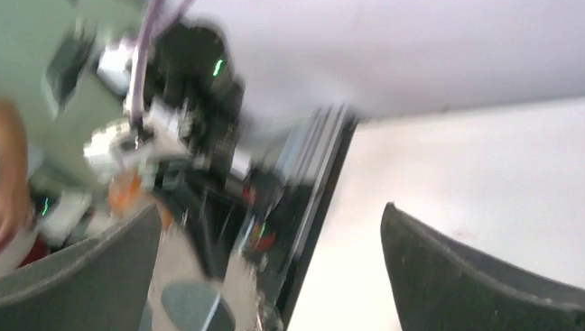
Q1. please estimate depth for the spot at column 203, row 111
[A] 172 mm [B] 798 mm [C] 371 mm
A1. C

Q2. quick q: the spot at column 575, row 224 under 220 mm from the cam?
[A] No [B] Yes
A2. A

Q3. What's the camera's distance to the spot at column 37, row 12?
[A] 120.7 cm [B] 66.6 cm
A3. A

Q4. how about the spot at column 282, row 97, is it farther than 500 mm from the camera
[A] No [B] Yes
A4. B

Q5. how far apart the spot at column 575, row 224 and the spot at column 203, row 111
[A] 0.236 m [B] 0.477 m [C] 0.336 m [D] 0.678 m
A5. B

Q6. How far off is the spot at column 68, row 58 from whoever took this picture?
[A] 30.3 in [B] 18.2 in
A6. A

